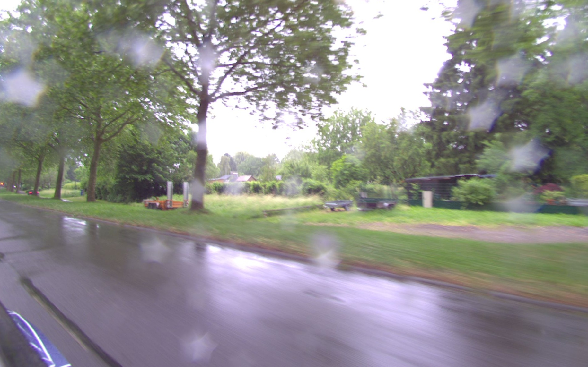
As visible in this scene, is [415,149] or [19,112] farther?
[415,149]

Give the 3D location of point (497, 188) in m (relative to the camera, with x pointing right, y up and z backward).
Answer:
(13.22, -0.30, -20.89)

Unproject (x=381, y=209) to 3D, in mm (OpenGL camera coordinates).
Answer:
(5852, -1642, -21334)

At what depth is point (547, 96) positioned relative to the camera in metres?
30.1

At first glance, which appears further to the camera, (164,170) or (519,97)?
(164,170)

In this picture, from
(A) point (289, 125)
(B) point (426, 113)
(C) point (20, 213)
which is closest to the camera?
(A) point (289, 125)

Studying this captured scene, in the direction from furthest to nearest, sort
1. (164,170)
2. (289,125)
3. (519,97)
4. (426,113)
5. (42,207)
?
(164,170) > (426,113) > (519,97) > (42,207) > (289,125)

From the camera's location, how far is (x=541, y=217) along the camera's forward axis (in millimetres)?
17272

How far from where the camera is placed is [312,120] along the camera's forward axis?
58.6 feet

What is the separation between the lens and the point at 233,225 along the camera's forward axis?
949 cm

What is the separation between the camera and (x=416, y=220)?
17891mm

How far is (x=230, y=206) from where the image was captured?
26.9 metres

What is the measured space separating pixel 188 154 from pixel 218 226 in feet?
111

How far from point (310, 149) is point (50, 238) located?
65569mm

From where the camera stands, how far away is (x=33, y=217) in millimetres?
15985

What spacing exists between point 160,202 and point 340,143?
39.5 meters

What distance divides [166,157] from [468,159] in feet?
109

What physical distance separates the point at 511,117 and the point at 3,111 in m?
39.5

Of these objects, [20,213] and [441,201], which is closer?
[20,213]

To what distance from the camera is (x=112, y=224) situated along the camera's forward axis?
1286cm

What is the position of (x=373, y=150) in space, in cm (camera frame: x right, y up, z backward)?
(926, 371, -3727)

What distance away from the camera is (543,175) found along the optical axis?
3461 cm

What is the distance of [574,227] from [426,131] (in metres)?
19.9
